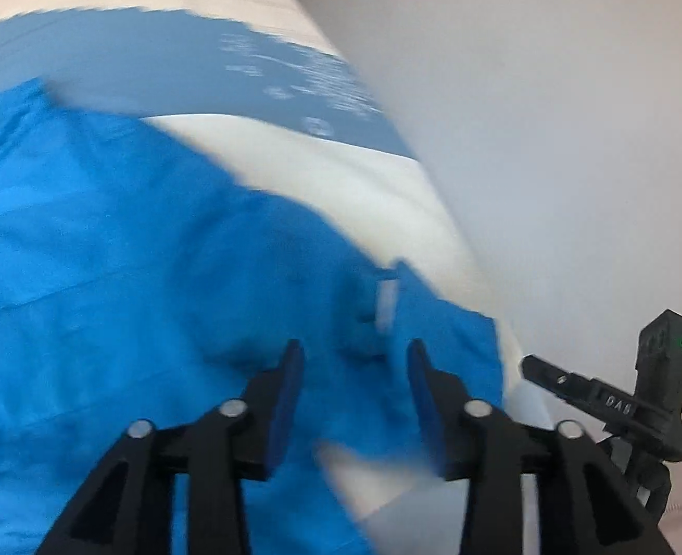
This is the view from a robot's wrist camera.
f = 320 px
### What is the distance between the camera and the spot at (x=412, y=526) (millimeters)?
The depth is 174 mm.

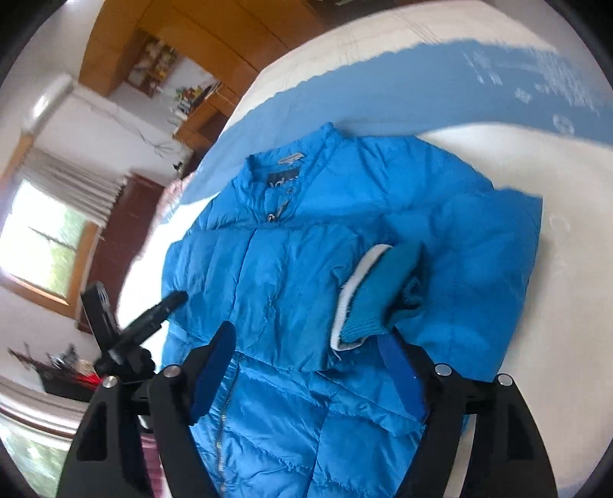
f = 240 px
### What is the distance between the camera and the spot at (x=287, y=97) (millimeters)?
The depth is 455 mm.

